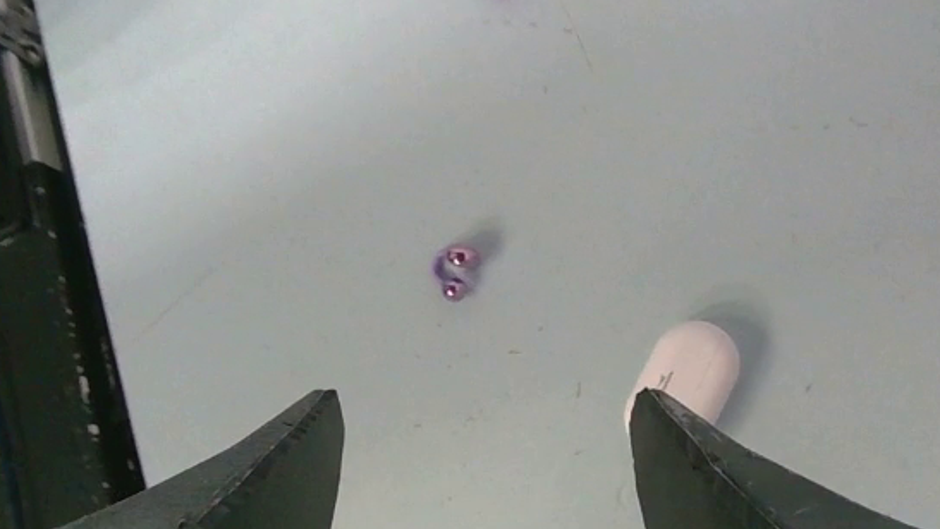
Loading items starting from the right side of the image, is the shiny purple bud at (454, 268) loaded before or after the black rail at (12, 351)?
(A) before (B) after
A

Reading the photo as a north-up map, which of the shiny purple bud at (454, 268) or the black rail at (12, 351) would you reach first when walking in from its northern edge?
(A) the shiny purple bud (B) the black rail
A

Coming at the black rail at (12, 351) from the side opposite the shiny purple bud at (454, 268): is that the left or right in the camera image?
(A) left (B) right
A

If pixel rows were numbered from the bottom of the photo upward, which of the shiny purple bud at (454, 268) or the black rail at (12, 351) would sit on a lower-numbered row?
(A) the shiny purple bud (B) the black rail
B

